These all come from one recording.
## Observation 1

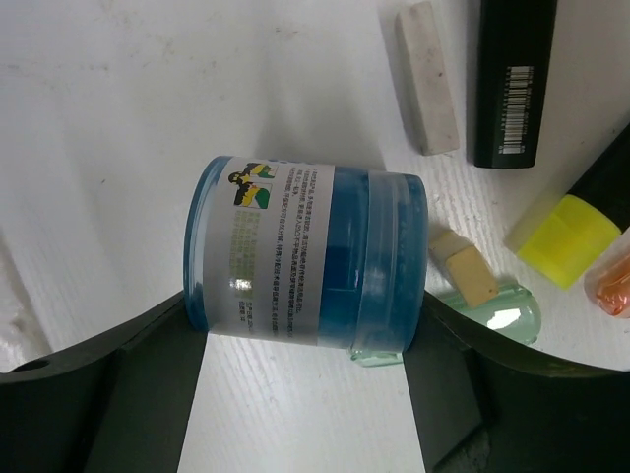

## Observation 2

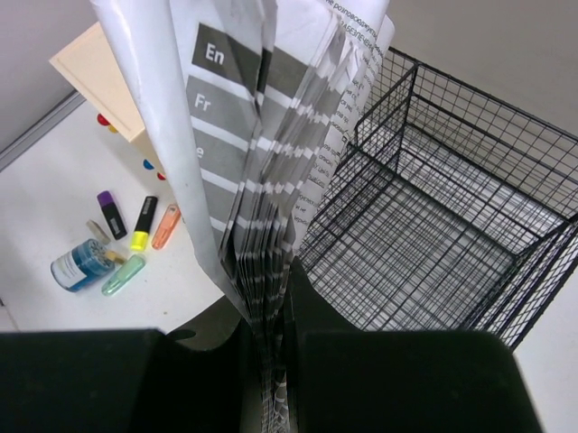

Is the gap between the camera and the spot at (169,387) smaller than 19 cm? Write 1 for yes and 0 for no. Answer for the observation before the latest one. 1
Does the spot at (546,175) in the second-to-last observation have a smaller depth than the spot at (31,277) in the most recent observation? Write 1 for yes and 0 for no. 1
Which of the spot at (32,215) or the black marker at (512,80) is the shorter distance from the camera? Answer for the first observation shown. The black marker at (512,80)
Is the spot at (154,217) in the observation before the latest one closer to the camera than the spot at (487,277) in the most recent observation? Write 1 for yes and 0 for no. 1
